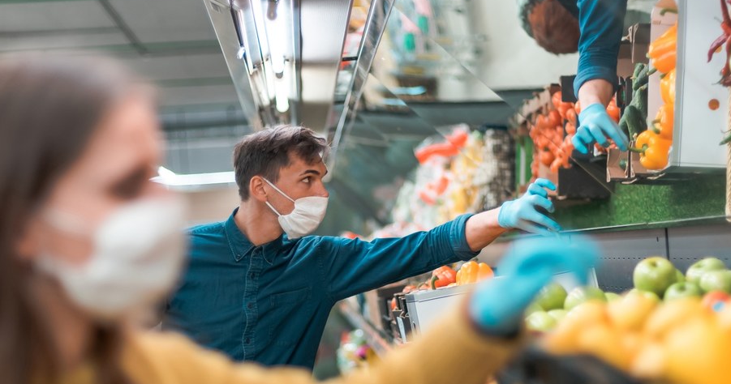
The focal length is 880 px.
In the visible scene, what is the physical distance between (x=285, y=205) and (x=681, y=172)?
1315 millimetres

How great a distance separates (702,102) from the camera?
2083 millimetres

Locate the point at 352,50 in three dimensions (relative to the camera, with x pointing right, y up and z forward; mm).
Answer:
(-55, 603, 3740)

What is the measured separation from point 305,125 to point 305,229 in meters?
2.76

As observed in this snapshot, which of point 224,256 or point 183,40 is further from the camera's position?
point 183,40

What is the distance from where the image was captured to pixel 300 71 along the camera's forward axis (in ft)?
13.7

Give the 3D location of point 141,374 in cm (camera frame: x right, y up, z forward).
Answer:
(-30, -25, 119)

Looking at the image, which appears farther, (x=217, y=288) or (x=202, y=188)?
(x=202, y=188)

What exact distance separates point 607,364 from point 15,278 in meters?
0.72

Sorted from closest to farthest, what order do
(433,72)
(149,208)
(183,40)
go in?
(149,208) → (433,72) → (183,40)

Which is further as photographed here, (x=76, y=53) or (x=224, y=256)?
(x=224, y=256)

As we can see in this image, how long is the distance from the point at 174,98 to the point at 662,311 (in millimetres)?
12464

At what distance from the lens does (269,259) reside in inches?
113

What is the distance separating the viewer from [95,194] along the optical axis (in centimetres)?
104

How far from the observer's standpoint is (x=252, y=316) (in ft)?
9.21

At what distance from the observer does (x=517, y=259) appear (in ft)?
3.68

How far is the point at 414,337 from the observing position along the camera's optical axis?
282 centimetres

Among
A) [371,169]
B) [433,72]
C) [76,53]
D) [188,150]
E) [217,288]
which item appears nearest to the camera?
[76,53]

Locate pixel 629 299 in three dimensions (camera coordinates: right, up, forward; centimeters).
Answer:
(44, -18, 149)

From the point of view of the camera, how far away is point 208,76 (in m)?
12.0

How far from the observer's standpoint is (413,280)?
4887mm

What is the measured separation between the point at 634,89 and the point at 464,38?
33.4 inches

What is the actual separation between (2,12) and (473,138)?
557cm
